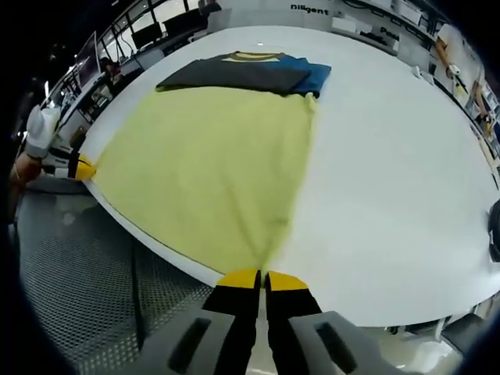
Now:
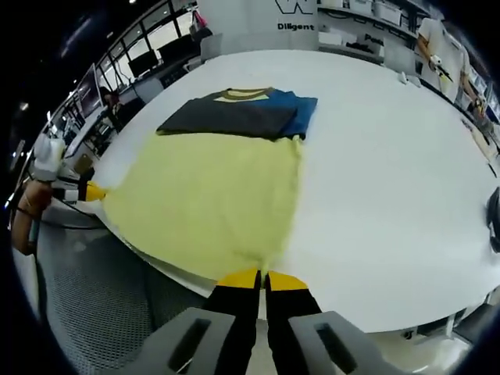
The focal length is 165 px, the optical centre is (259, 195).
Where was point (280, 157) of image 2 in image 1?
[292, 111]
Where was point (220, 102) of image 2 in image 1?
[228, 62]
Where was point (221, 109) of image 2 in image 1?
[228, 67]
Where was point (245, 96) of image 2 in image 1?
[255, 58]
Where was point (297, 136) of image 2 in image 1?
[310, 93]
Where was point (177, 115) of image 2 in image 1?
[180, 73]
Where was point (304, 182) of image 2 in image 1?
[318, 137]
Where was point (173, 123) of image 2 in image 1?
[175, 79]
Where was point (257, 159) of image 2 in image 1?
[266, 111]
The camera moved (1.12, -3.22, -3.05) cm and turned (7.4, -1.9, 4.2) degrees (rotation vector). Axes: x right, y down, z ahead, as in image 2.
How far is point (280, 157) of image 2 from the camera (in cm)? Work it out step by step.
Same point in image 1: (292, 111)
Lens distortion: too large to triangulate
Depth by eye ≈ 23.3 cm
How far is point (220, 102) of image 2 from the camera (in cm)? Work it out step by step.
Same point in image 1: (228, 62)
Lens distortion: too large to triangulate
Depth by eye ≈ 34.8 cm
